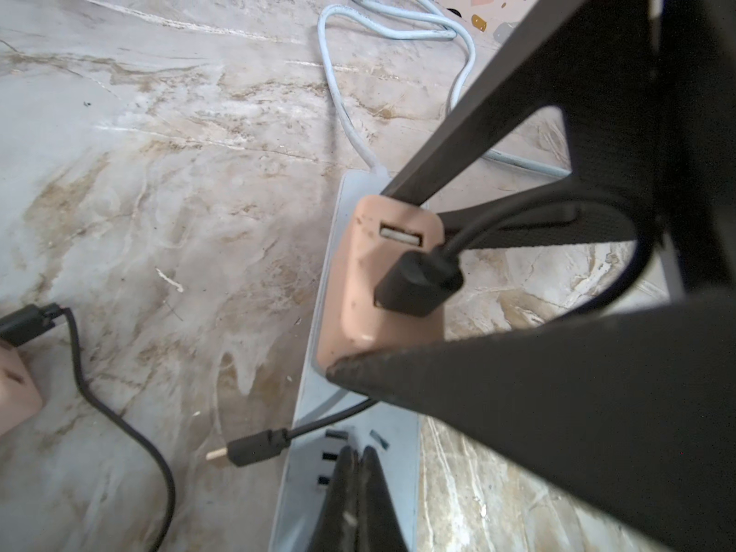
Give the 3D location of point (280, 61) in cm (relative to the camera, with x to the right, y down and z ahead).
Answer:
(-7.7, -17.4, 27.4)

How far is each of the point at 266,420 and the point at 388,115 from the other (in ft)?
0.796

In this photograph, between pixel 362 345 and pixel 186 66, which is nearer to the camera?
pixel 362 345

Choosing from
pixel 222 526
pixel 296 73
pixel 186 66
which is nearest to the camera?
pixel 222 526

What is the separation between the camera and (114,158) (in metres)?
0.179

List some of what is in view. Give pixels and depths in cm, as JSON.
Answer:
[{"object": "strip", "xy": [397, 458], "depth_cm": 9.7}, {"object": "charger", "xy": [377, 287], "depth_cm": 6.8}]

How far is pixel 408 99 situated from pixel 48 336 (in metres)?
0.299

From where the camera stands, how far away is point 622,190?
0.239 ft

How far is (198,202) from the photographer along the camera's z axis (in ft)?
0.584

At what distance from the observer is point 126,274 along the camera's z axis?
147mm

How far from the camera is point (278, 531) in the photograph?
0.082 meters

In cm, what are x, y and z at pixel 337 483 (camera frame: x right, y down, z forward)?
(-0.8, 4.8, 7.5)

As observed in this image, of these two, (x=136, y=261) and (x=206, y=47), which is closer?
(x=136, y=261)

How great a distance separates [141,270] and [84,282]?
23 mm

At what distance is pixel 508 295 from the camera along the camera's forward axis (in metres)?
0.203

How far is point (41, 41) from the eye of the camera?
0.213 m

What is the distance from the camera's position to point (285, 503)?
8.5cm

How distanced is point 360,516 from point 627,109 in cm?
9.4
